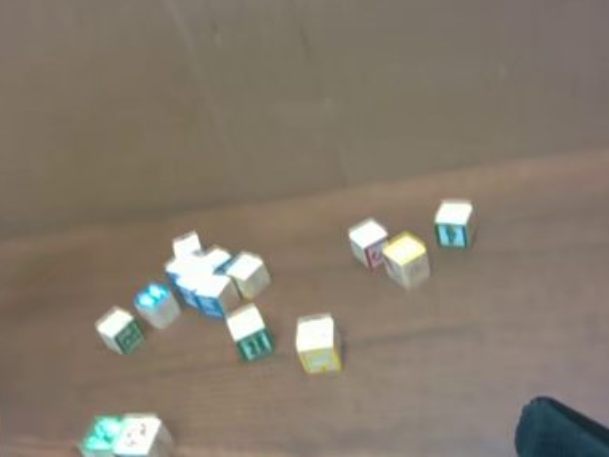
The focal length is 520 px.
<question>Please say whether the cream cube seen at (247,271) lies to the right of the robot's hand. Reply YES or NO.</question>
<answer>NO.</answer>
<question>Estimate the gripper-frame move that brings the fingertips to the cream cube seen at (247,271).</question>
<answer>Left: 2.5 cm, down: 18.6 cm, forward: 39.0 cm.</answer>
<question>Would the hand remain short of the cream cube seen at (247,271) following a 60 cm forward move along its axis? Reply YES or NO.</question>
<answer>NO.</answer>
